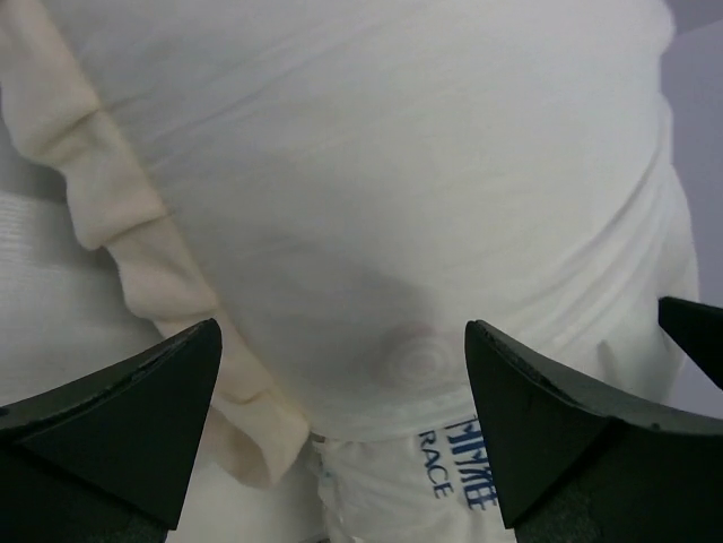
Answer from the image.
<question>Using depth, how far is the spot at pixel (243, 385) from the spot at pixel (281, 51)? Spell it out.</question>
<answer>fifteen centimetres</answer>
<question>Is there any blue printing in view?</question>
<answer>Yes, there is.</answer>
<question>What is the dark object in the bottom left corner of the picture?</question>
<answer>One of your gripper fingers</answer>
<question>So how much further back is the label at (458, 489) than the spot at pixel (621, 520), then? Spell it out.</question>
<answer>fifteen centimetres</answer>
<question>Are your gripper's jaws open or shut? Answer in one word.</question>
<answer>Open</answer>
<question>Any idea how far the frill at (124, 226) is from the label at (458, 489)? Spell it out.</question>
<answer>nineteen centimetres</answer>
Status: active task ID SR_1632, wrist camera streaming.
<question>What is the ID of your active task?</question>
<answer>My active task ID is SR_1632.</answer>
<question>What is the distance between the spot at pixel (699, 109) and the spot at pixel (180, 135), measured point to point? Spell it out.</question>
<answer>eighty-five centimetres</answer>
